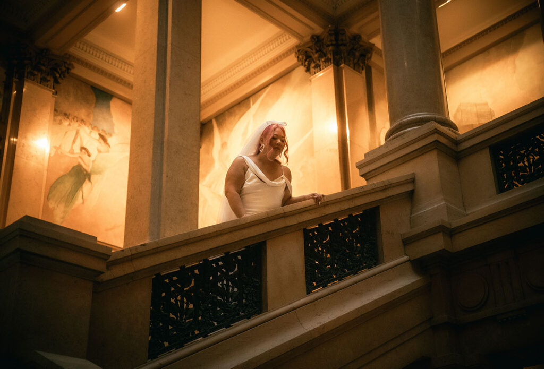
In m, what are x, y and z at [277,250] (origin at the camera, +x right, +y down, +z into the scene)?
(0.04, 0.48, 4.41)

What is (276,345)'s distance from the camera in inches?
151

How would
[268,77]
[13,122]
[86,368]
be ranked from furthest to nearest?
1. [268,77]
2. [13,122]
3. [86,368]

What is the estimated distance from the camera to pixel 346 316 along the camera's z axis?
4273 mm

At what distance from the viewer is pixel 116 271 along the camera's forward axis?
3584 mm

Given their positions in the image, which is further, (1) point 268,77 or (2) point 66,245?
(1) point 268,77

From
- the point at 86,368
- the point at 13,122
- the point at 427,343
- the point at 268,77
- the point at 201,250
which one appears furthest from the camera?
the point at 268,77

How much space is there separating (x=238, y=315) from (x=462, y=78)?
35.4 ft

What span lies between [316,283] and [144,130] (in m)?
3.93

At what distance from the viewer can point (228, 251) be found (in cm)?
417

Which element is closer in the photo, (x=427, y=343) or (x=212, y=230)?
(x=212, y=230)

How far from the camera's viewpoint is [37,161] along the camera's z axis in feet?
39.3

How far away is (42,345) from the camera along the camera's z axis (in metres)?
3.12

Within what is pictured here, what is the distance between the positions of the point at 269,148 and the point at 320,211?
3.01 feet

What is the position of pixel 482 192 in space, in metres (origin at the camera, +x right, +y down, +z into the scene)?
(1.85, 0.07, 5.36)

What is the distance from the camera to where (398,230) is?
5.30m

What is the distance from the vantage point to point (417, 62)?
6531 mm

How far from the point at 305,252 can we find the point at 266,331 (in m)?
0.87

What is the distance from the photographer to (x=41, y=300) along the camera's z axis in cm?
318

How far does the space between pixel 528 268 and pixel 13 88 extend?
10.6m

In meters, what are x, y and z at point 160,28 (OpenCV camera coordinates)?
(-1.49, -2.08, 8.13)

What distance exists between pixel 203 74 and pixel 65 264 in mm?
12136

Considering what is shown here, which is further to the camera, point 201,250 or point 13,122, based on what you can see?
point 13,122
